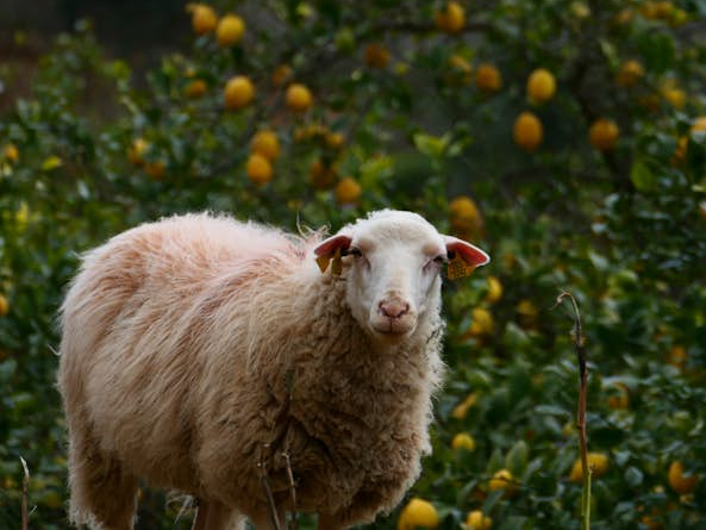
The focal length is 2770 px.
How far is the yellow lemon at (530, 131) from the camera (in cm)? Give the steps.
Edges: (528, 111), (528, 150)
Physical size ≈ 16.4 cm
Apparent size = 150 − 111 = 39 px
Depth = focal length × physical size ÷ apparent size = 2770 × 16.4 ÷ 39 = 1164.8 cm
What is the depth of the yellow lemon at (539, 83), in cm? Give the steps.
Edges: (540, 68), (540, 102)
Physical size ≈ 14.3 cm
Apparent size = 102 − 68 = 34 px
Depth = focal length × physical size ÷ apparent size = 2770 × 14.3 ÷ 34 = 1165.0 cm
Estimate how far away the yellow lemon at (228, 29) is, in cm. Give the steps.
Edges: (230, 13), (230, 45)
Physical size ≈ 12.8 cm
Apparent size = 45 − 13 = 32 px
Depth = focal length × physical size ÷ apparent size = 2770 × 12.8 ÷ 32 = 1108.0 cm
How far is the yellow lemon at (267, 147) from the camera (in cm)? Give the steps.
Edges: (269, 129), (269, 160)
Physical size ≈ 12.1 cm
Apparent size = 160 − 129 = 31 px
Depth = focal length × physical size ÷ apparent size = 2770 × 12.1 ÷ 31 = 1081.2 cm
